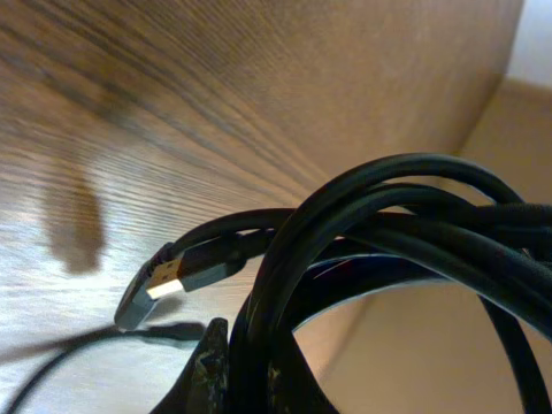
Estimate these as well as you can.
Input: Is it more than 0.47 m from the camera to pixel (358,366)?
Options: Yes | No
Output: Yes
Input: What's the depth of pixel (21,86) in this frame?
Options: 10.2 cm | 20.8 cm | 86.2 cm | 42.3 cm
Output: 10.2 cm
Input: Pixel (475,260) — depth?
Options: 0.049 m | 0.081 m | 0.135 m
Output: 0.081 m
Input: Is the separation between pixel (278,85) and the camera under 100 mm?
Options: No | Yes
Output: No
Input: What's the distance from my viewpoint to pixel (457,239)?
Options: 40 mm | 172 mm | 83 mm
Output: 83 mm
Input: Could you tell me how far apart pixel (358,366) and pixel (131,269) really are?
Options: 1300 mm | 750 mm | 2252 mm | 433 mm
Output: 750 mm
